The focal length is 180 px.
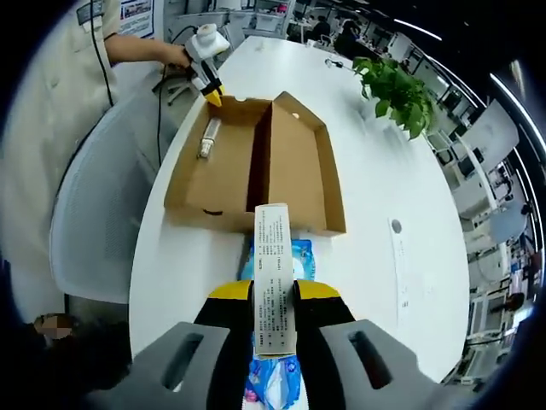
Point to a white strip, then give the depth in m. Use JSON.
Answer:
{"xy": [402, 268], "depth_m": 0.346}

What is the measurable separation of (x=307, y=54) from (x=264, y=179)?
4.075ft

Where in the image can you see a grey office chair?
[94,213]

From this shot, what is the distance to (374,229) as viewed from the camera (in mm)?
380

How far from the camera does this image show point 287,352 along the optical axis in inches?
3.29

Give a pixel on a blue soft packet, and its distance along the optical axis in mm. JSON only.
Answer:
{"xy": [304, 258], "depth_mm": 280}

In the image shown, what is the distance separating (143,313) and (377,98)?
879 millimetres

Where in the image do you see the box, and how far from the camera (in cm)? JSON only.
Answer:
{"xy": [299, 162], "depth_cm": 35.3}

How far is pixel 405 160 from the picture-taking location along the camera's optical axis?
558 mm

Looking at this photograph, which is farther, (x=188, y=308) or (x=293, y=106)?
(x=293, y=106)

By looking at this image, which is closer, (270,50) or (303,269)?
(303,269)

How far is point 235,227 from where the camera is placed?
0.29m

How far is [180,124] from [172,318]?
168.8 centimetres

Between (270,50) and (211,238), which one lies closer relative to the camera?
(211,238)

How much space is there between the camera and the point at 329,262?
1.063 feet

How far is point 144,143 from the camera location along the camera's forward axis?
32.0 cm

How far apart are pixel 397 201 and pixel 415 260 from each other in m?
0.18

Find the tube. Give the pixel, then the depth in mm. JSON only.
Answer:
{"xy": [206, 137], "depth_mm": 365}

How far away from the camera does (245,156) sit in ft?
1.29

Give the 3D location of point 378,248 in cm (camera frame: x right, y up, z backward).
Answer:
(24.2, -11.0, -35.8)

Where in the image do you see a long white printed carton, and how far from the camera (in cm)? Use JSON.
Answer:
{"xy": [273, 257], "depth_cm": 12.5}

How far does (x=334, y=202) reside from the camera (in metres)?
0.35

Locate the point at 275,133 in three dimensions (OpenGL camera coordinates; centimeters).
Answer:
(0.2, 13.1, -33.0)
